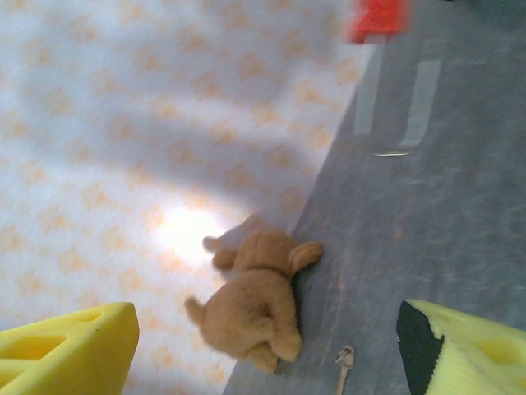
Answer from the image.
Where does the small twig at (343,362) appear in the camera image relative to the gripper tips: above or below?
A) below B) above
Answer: A
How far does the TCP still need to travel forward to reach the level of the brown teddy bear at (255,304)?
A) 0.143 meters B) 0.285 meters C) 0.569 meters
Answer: B
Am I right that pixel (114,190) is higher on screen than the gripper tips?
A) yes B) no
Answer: A
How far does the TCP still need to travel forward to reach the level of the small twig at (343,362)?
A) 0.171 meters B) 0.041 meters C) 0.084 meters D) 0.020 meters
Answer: A
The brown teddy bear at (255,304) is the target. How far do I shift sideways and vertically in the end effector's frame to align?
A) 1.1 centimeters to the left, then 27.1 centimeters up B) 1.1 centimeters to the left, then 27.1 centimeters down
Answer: B
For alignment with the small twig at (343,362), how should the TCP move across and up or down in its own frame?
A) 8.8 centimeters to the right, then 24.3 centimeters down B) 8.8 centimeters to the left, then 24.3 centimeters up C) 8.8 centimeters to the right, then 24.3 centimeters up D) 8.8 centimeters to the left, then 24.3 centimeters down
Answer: A
